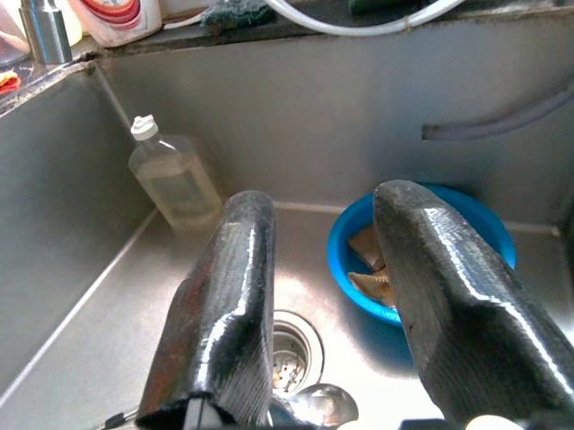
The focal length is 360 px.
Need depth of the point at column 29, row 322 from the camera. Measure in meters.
0.398 m
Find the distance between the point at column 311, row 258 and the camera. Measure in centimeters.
42.9 cm
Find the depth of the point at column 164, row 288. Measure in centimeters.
44.8 cm
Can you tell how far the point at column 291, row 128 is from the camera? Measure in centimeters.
39.0 cm
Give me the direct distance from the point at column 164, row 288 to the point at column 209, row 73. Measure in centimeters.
26.5 cm
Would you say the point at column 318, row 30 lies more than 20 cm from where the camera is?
yep
